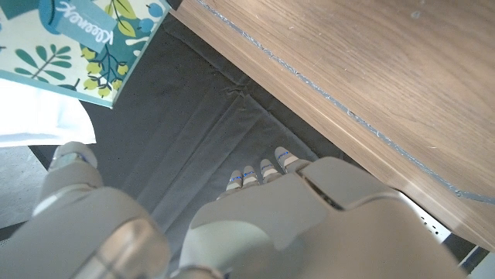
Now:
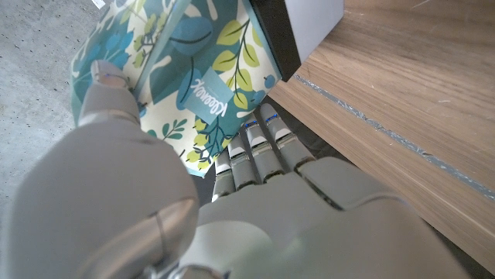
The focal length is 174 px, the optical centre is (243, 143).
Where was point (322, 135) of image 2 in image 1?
[245, 70]
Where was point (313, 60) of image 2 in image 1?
out of view
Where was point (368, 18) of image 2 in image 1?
out of view
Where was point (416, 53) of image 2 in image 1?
out of view
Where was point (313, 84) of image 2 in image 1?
[222, 15]
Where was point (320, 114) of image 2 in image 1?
[236, 48]
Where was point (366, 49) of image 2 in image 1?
out of view
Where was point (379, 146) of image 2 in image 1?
[277, 73]
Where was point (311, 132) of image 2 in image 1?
[236, 68]
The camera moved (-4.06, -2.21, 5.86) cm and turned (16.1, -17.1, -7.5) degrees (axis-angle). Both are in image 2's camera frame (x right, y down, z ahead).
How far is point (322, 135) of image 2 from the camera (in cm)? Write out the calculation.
Same point in image 1: (245, 70)
Lens distortion: small, but non-square pixels can throw off triangulation
Estimated depth ~ 51.2 cm
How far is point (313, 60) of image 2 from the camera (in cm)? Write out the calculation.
Same point in image 1: out of view, so can't triangulate
Estimated depth ~ 27.0 cm
